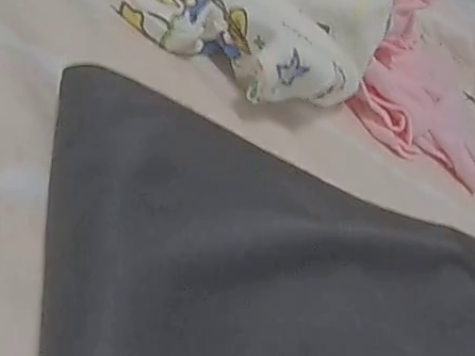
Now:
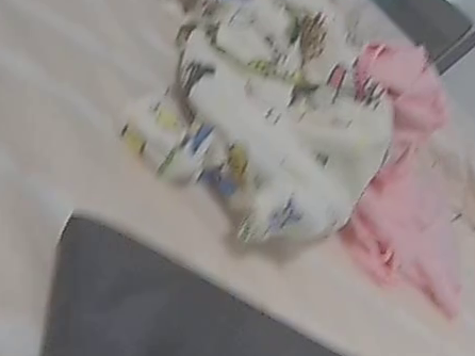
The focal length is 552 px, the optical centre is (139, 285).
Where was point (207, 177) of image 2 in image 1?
[209, 46]
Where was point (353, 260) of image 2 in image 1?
[366, 130]
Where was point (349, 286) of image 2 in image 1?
[365, 153]
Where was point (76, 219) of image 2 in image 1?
[74, 66]
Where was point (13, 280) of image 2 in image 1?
[23, 136]
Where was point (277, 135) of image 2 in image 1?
[275, 1]
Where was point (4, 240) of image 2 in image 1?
[11, 101]
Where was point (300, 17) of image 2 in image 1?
out of view
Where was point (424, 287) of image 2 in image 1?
[442, 160]
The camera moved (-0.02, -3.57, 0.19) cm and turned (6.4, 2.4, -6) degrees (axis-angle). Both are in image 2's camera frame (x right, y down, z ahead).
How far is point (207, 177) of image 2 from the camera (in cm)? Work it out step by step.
Same point in image 1: (209, 46)
Lens distortion: too large to triangulate
Depth ≈ 31.9 cm
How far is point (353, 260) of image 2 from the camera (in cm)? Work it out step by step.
Same point in image 1: (366, 130)
Lens distortion: too large to triangulate
Depth ≈ 42.2 cm
